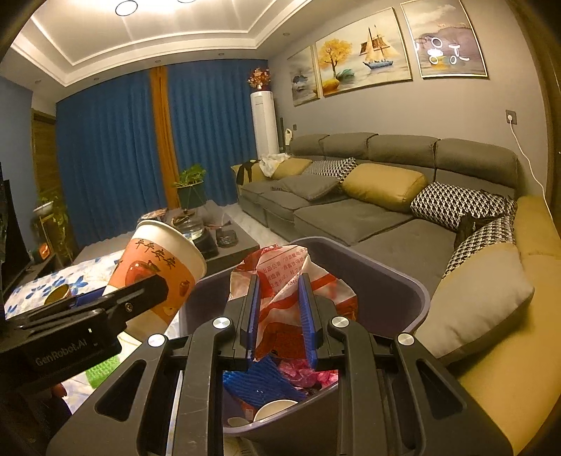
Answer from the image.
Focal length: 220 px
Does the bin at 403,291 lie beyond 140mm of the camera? yes
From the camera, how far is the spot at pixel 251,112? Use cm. about 311.6cm
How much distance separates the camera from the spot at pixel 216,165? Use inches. about 123.4in
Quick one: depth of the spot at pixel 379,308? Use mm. about 230mm
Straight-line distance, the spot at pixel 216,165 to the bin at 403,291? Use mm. about 3308mm
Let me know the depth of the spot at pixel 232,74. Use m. about 2.772m
